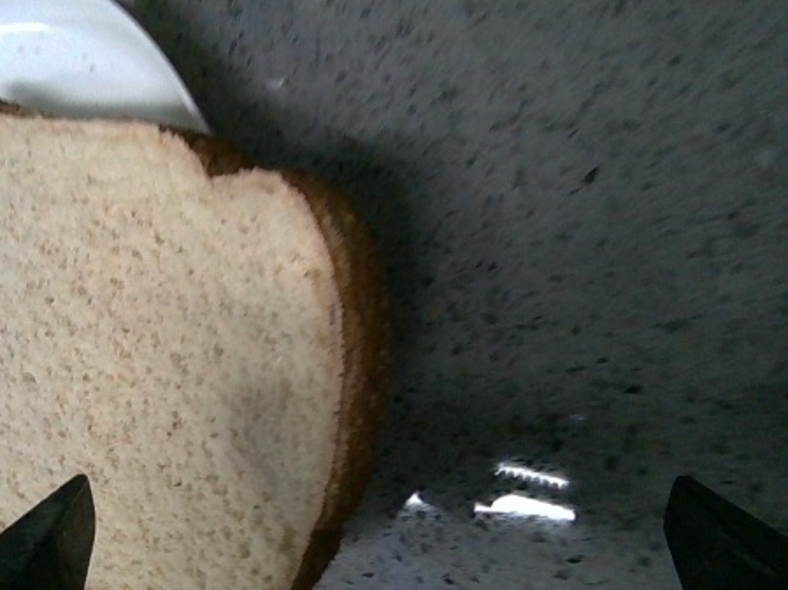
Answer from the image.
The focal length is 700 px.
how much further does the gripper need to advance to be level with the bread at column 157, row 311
4.7 centimeters
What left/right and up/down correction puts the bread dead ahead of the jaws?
left 3.8 centimeters; up 0.5 centimeters
